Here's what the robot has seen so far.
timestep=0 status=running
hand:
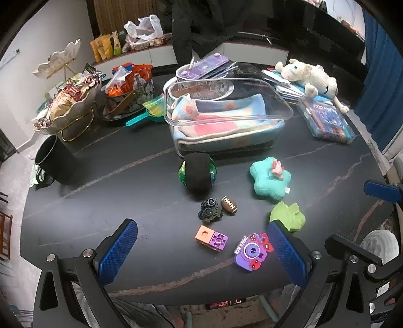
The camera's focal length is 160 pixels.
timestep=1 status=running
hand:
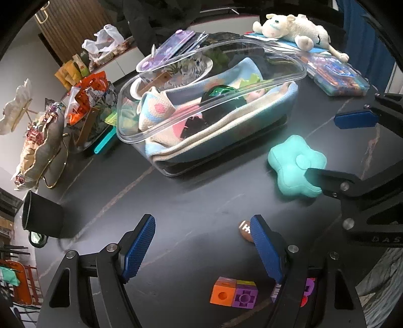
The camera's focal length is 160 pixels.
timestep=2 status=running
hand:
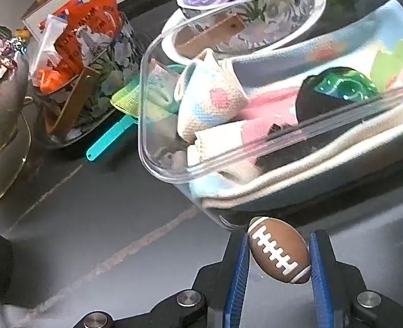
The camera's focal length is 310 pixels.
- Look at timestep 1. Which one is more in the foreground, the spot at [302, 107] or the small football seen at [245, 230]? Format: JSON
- {"value": "small football seen at [245, 230]"}
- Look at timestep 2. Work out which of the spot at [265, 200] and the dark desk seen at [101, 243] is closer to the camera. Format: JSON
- {"value": "spot at [265, 200]"}
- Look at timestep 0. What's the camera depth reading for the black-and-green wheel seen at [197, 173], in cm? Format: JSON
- {"value_cm": 22.3}
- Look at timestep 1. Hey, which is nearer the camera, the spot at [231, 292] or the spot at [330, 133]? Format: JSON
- {"value": "spot at [231, 292]"}
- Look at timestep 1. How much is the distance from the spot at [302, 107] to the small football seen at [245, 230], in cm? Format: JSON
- {"value_cm": 23.0}
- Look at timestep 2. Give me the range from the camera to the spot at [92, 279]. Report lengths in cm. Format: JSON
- {"value_cm": 26.0}
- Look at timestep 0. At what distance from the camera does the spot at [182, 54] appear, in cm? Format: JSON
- {"value_cm": 100.8}
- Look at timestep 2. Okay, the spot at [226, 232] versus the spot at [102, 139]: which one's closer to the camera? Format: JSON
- {"value": "spot at [226, 232]"}
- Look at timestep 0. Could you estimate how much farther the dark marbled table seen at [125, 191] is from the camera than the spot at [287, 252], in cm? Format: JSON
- {"value_cm": 19.3}
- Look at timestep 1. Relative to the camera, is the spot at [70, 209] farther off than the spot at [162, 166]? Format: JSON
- {"value": true}
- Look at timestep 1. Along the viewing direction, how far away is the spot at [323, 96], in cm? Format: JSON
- {"value_cm": 21.3}
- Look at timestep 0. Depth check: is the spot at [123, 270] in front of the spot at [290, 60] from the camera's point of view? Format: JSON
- {"value": true}
